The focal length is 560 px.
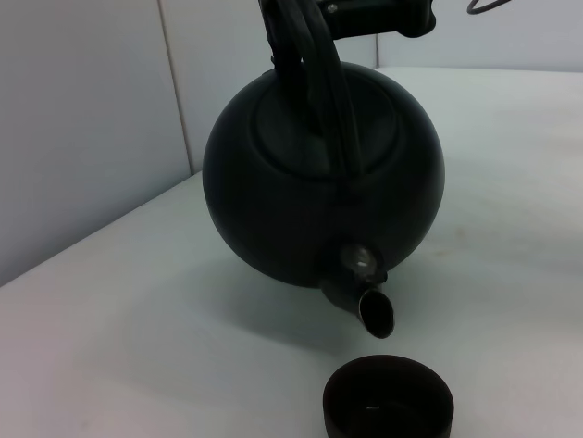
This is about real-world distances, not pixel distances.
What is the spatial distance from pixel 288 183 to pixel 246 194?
2.2 cm

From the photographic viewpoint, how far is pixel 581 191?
1.392 feet

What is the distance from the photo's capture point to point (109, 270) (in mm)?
394

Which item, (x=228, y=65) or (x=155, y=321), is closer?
(x=155, y=321)

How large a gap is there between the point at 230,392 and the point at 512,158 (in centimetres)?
33.3

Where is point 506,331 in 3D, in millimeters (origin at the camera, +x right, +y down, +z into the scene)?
(112, 59, 297)

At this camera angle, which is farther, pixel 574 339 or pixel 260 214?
pixel 574 339

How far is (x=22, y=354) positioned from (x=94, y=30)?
0.243 meters

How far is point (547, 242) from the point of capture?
14.52 inches

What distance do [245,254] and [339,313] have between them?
0.081m

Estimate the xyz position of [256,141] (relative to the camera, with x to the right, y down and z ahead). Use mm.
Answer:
(-16, -36, 257)

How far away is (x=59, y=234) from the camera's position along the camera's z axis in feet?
1.434

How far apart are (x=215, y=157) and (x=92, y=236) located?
213mm

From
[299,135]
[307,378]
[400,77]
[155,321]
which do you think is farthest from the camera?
[400,77]

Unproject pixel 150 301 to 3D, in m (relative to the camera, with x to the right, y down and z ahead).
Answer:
(-0.089, 0.052, 0.356)

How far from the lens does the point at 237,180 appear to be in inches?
10.31

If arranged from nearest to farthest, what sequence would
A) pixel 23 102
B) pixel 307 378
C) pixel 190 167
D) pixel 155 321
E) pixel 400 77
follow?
pixel 307 378 < pixel 155 321 < pixel 23 102 < pixel 190 167 < pixel 400 77

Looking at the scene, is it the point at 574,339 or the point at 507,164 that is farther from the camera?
the point at 507,164

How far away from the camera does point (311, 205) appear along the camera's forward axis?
0.248 m

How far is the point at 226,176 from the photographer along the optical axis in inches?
10.47

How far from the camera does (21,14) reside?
0.379 metres

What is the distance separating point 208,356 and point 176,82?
28.5 cm

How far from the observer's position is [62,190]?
0.431 meters
